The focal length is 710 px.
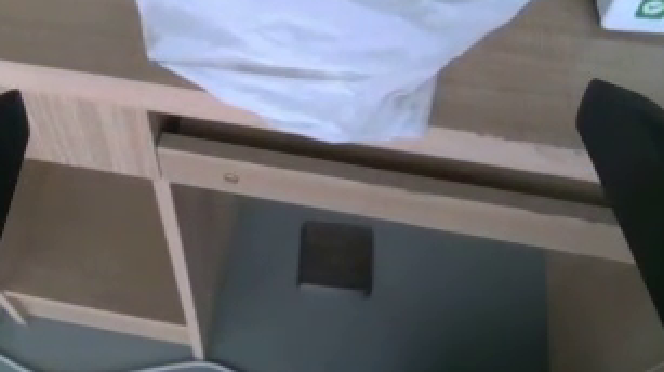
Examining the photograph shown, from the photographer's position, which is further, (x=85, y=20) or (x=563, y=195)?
(x=563, y=195)

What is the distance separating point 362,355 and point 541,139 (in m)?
0.717

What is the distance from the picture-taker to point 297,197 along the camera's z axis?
1.812 feet

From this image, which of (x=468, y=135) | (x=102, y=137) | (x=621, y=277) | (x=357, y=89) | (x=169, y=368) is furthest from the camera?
(x=169, y=368)

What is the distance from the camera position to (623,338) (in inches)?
35.77

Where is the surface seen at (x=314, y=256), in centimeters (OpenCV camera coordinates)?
(-3.2, 11.2, 114.3)

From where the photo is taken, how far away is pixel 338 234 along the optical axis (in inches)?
45.93

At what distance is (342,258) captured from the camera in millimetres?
1147

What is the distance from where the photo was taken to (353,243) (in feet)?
3.815

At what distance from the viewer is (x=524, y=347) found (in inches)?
44.19

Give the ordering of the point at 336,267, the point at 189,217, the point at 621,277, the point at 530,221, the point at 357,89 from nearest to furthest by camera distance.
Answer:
the point at 357,89, the point at 530,221, the point at 189,217, the point at 621,277, the point at 336,267

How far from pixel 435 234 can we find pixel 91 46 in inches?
33.52

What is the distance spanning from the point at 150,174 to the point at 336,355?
0.608 meters

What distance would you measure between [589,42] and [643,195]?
38.4cm

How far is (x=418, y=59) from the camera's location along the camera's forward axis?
15.19 inches

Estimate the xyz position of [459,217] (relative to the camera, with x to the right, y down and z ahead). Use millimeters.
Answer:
(93, 23, 553)

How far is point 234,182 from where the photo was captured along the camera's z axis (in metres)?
0.542

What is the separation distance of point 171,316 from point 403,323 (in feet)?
1.186

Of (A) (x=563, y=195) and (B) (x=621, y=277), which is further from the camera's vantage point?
(B) (x=621, y=277)

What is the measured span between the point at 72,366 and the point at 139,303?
0.174 metres

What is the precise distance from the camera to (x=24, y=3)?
43.5 centimetres

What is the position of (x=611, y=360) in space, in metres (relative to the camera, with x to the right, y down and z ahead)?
(0.333, 0.210, 0.931)

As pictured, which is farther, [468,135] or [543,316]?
[543,316]
